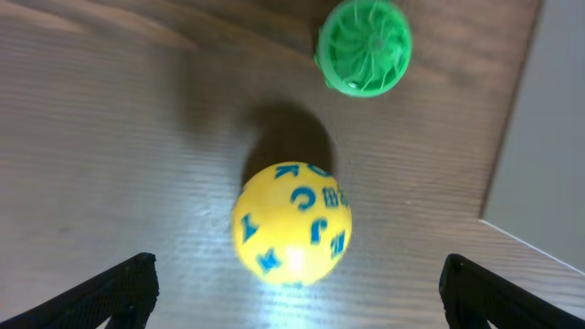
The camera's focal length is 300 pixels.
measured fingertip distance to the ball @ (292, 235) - 39 mm
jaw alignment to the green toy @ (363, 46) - right by 37 mm / up by 60 mm
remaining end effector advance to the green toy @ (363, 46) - 96 mm
